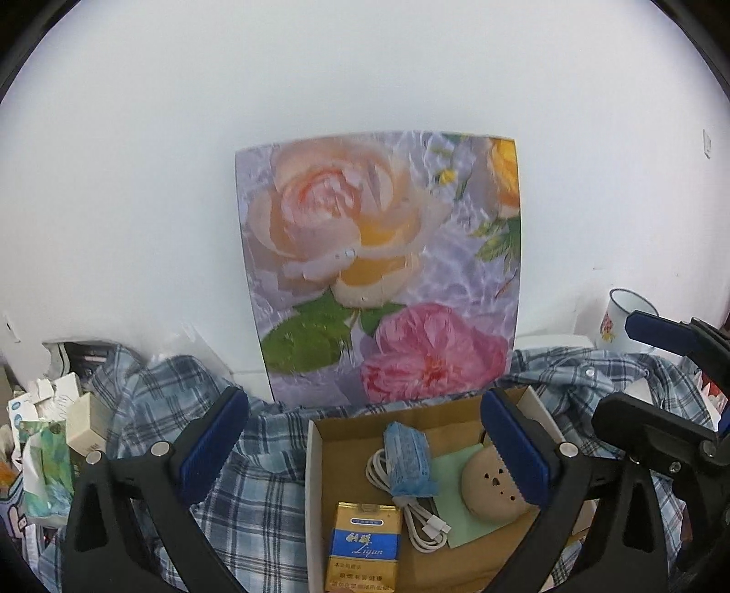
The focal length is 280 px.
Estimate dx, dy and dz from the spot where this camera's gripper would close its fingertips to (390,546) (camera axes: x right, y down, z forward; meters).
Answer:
(0.020, 0.155, 0.032)

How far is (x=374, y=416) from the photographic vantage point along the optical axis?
0.26 metres

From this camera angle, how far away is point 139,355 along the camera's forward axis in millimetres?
342

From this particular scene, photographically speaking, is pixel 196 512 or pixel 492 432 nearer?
pixel 492 432

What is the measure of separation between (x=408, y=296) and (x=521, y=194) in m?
0.20

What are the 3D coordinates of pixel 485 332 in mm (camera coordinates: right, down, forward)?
(137, 28, 300)

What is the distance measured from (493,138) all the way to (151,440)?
0.48 m

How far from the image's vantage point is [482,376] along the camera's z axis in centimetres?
31.8

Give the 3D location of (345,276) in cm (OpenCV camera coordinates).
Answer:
(-1.9, -3.1, 27.6)

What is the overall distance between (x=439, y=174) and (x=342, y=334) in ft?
0.63

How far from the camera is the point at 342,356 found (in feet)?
0.99

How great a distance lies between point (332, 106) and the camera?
9.11 inches

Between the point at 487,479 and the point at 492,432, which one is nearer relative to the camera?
the point at 492,432

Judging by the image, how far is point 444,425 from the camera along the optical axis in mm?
279

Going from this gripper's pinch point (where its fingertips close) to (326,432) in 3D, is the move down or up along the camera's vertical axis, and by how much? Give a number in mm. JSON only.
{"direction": "down", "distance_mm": 91}

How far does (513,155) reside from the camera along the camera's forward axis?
0.24m

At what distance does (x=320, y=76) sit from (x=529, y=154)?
260mm

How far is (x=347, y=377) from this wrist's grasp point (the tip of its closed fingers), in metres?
0.18

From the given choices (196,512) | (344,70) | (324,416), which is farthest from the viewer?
(324,416)

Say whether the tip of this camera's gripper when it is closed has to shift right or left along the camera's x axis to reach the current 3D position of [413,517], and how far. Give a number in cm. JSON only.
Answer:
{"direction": "right", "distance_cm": 4.2}

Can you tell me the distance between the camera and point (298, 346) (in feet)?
0.97

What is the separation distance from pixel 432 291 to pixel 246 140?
0.25 m

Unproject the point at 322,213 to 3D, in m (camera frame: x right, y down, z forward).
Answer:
(-0.040, -0.090, 0.257)

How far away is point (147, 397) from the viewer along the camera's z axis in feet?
0.75

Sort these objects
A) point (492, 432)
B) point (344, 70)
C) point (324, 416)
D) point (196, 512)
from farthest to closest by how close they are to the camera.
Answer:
point (324, 416)
point (344, 70)
point (196, 512)
point (492, 432)

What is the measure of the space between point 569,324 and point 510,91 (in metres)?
0.40

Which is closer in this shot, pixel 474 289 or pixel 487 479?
pixel 487 479
